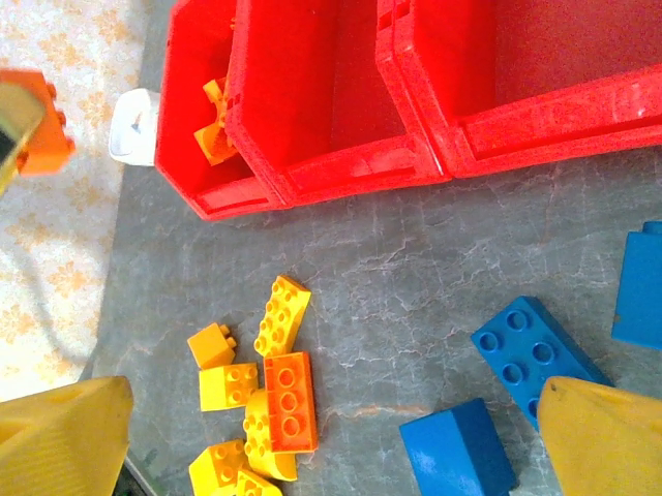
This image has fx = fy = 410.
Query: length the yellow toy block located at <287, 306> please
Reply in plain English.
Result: About 5.9 centimeters, I think.
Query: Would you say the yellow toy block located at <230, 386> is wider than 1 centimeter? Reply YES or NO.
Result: YES
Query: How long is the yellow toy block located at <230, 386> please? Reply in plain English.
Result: 4.6 centimeters, roughly.
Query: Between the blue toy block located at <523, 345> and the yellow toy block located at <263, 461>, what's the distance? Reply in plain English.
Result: About 20.4 centimeters.
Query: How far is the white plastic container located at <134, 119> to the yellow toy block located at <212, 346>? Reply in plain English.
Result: About 33.4 centimeters.
